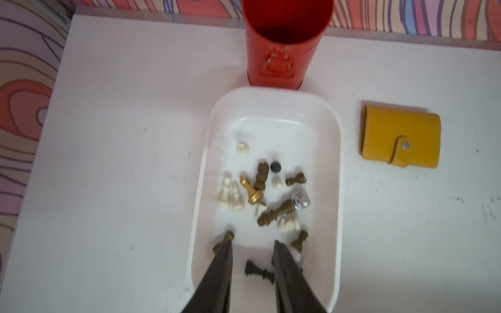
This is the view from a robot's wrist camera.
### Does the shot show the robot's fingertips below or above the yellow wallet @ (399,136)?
Below

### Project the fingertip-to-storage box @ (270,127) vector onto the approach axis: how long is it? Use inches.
7.7 inches

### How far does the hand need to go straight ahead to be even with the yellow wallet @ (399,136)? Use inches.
6.8 inches

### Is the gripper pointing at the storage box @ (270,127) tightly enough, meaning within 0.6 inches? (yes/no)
No

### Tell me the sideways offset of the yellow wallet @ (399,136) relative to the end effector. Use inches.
Right by 8.4 inches

